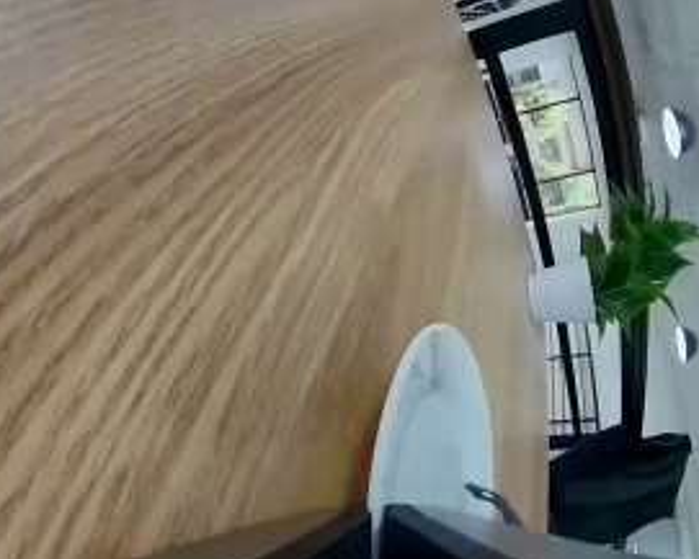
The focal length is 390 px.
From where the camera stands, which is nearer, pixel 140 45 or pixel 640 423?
pixel 140 45

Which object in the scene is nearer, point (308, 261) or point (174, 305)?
point (174, 305)

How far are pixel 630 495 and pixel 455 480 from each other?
131.8 centimetres

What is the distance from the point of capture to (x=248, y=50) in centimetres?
10.6

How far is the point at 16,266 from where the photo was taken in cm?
5.0

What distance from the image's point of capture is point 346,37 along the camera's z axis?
16.6 centimetres

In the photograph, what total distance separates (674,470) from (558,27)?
1330 millimetres

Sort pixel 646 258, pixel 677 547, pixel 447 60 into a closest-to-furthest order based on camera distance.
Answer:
pixel 447 60, pixel 646 258, pixel 677 547

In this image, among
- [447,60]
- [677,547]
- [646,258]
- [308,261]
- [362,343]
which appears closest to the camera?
[308,261]

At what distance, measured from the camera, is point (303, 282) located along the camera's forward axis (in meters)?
0.109

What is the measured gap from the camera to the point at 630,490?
37.58 inches

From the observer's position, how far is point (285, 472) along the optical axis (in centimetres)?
8.7

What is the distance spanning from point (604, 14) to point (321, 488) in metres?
0.839

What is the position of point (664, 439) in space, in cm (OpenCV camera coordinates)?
(104.9, 51.6, 100.1)

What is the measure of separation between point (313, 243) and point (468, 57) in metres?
0.525

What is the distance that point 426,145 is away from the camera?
9.27 inches

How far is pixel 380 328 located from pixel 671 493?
1533mm

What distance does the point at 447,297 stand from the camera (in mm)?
208

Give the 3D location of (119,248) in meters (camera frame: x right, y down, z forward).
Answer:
(-0.041, -0.006, 0.065)

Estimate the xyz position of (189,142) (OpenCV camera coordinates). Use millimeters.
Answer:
(-35, -31, 83)

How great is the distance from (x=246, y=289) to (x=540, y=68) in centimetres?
678.3

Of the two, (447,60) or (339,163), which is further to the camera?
(447,60)

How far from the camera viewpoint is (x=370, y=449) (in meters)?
0.127
